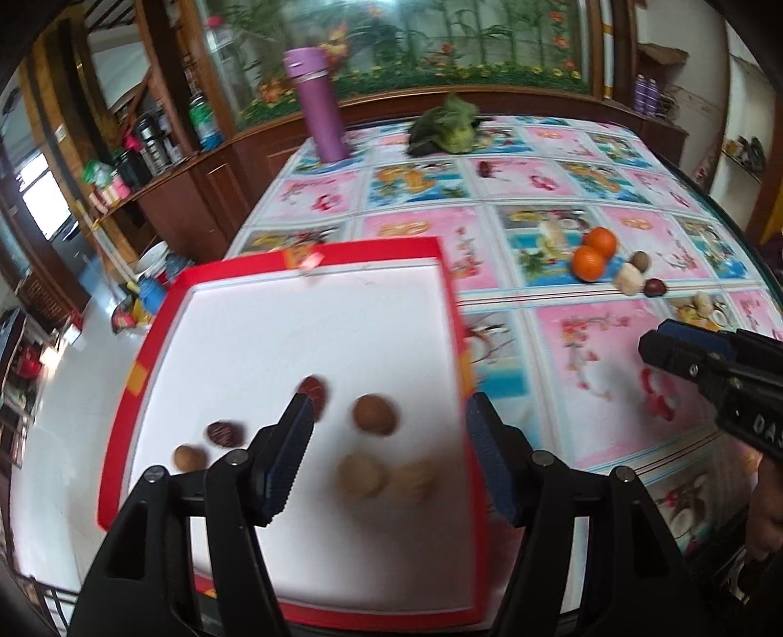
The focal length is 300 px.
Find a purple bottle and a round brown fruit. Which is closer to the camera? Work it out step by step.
Purple bottle: pixel (330, 134), depth ≈ 43.1 cm
Round brown fruit: pixel (373, 412), depth ≈ 15.6 cm
Comparison: 15.6 < 43.1
Answer: round brown fruit
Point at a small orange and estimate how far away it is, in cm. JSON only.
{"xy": [588, 264], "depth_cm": 20.4}
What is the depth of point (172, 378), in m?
0.208
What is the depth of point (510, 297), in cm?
22.3
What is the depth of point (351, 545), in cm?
12.7
